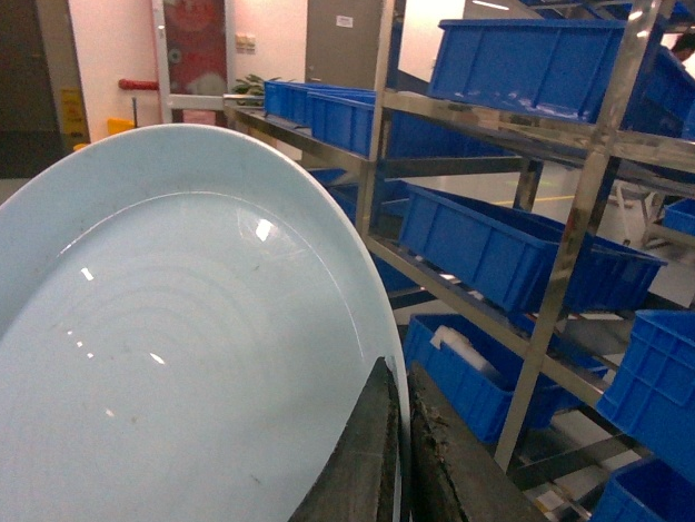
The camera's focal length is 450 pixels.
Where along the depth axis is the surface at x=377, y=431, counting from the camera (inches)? 2.9 inches.
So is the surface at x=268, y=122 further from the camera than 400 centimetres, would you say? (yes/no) No.
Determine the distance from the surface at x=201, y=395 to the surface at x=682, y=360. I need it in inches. 25.4 inches.
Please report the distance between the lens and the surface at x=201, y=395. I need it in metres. 0.123 metres.
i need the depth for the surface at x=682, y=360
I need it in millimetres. 556 millimetres.
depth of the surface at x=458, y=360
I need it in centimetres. 125.2 centimetres.
